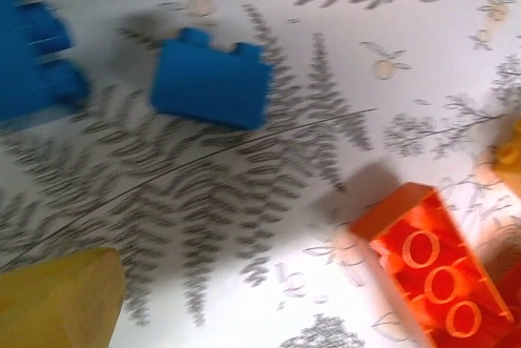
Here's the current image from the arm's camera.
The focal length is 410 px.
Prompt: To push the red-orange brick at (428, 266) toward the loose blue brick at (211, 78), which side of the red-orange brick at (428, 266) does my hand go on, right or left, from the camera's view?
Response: Right.

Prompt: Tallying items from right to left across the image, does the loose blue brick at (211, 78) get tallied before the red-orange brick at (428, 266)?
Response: No.

